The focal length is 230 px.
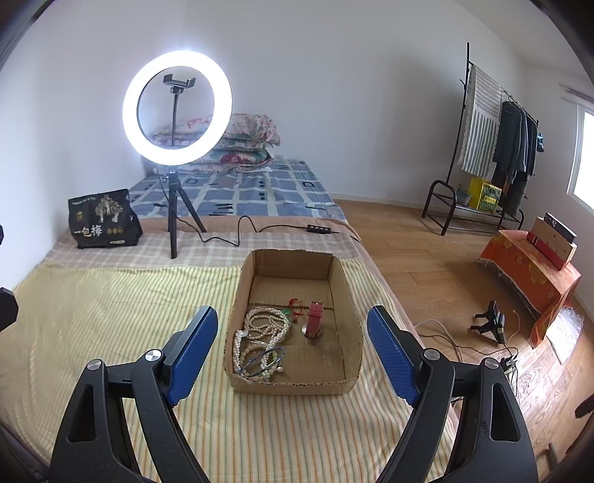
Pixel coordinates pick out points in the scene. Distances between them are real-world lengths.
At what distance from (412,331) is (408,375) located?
1.289 feet

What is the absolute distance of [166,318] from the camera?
1.118 feet

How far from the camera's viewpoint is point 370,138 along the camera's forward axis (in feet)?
5.269

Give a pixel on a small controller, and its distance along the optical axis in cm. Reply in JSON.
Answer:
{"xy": [319, 229], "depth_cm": 65.0}

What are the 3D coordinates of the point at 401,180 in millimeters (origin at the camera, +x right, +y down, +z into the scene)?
(975, -599, 1819)

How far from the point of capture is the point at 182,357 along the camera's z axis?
7.0 cm

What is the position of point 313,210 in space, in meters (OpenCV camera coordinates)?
(0.078, -0.133, 0.824)

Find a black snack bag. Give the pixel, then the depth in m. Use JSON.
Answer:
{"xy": [104, 219], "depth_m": 0.457}

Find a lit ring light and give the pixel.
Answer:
[177, 108]

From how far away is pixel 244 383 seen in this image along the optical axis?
0.764 feet

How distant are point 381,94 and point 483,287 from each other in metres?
1.561

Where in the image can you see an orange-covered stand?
(531, 282)

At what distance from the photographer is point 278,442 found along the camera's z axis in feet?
0.661

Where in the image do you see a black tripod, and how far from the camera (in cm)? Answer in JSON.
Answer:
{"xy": [175, 216], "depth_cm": 48.8}

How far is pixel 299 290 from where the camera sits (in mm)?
433

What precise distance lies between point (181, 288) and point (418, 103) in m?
2.077

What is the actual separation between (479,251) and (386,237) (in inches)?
35.35

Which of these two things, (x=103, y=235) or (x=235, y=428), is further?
(x=103, y=235)

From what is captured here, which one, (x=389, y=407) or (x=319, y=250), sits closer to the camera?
(x=389, y=407)

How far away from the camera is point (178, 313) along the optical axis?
1.172 feet

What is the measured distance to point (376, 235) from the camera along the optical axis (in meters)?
1.400

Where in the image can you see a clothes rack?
(494, 149)

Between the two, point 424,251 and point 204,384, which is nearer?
point 204,384
